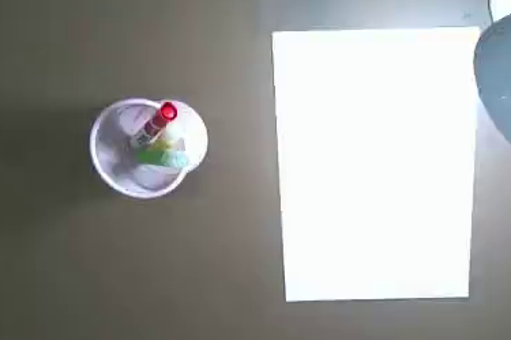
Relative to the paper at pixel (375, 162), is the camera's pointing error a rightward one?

no

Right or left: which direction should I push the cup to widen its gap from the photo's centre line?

left

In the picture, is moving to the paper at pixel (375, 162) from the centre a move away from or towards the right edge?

towards

